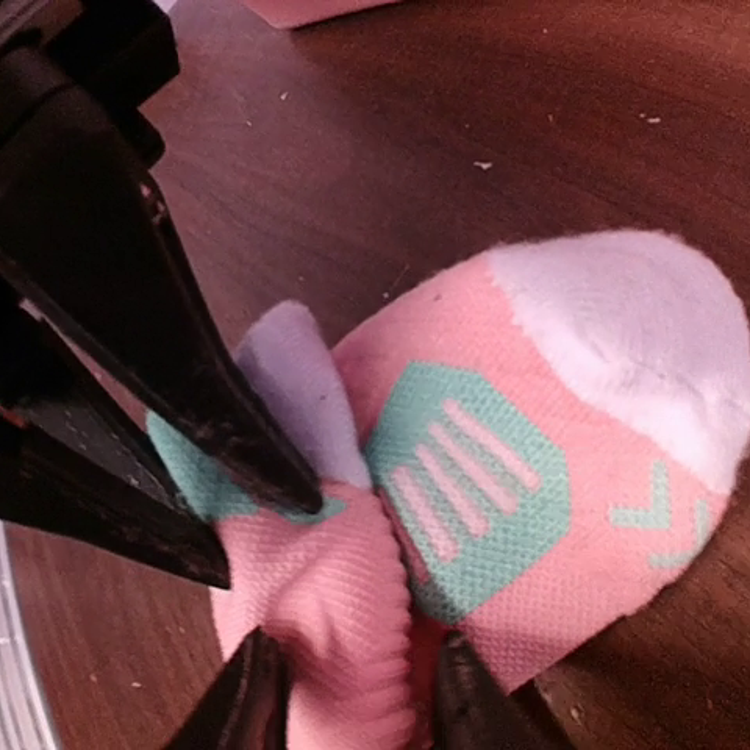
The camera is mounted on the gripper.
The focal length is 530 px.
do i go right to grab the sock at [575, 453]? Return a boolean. True
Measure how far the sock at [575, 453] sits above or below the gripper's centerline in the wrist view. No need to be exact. I'd say 0.04 m up.
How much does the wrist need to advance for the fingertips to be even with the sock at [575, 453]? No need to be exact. Roughly 0.01 m.
